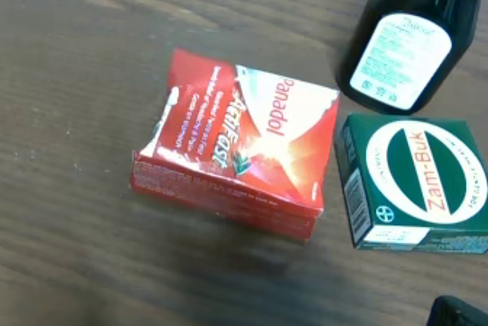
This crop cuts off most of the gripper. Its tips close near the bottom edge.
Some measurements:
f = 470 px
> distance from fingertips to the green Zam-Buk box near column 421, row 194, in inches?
6 inches
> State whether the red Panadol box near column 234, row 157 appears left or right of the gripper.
right
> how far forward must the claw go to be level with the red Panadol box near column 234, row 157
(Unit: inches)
4 inches
